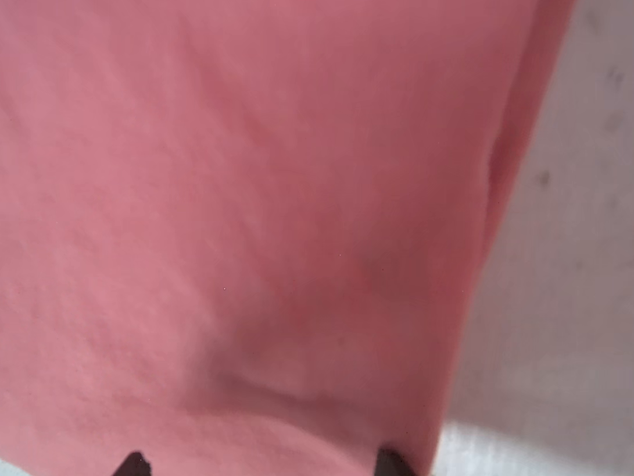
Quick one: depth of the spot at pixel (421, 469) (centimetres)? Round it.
approximately 11 cm

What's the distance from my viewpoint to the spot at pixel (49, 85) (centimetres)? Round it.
approximately 9 cm

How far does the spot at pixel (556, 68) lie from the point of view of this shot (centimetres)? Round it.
approximately 9 cm

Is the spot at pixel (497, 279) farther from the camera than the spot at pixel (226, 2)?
yes

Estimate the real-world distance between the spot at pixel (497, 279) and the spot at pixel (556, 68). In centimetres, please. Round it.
approximately 5 cm

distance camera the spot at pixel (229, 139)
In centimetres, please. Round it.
approximately 9 cm

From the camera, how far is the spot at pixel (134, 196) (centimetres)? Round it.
approximately 9 cm

